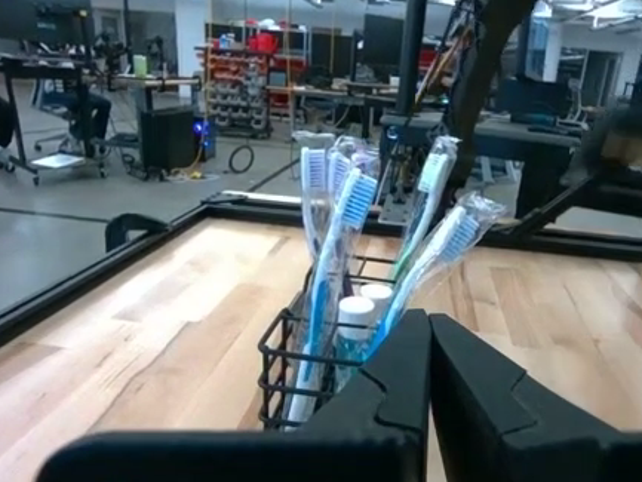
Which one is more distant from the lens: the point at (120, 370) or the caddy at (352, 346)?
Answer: The point at (120, 370).
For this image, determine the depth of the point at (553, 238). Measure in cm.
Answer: About 68.8 centimeters.
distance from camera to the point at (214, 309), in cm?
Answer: About 47.9 centimeters.
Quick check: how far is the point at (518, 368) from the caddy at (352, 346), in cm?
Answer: About 20.5 centimeters.
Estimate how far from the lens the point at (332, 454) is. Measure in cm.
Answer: About 3.5 centimeters.
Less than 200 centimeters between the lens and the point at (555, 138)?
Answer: Yes.
